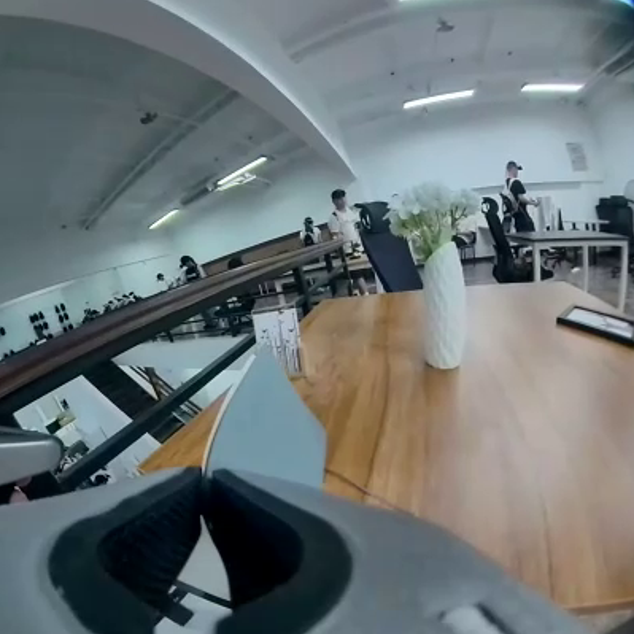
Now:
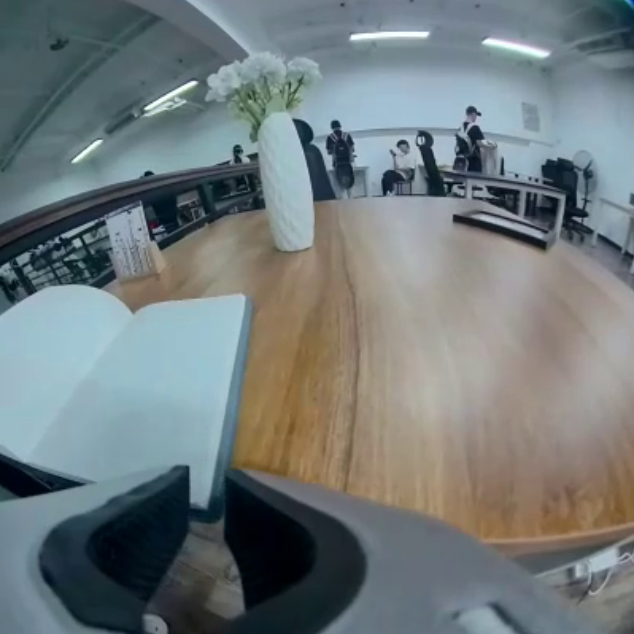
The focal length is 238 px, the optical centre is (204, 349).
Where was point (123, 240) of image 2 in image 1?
[269, 338]
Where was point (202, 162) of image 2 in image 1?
[273, 233]
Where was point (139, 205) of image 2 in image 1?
[289, 307]
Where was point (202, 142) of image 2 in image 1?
[271, 214]
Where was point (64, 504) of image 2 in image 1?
on the gripper
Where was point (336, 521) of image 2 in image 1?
on the gripper
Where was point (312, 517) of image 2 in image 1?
on the gripper
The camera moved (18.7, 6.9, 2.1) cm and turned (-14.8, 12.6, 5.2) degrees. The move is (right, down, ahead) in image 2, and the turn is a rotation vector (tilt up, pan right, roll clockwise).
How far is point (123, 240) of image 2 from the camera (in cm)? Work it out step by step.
Match in image 1: (269, 338)
Lens distortion: too large to triangulate
Depth by eye: about 45.6 cm
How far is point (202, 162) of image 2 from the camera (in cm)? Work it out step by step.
Match in image 1: (273, 233)
Lens distortion: too large to triangulate
Depth by eye: about 469.5 cm
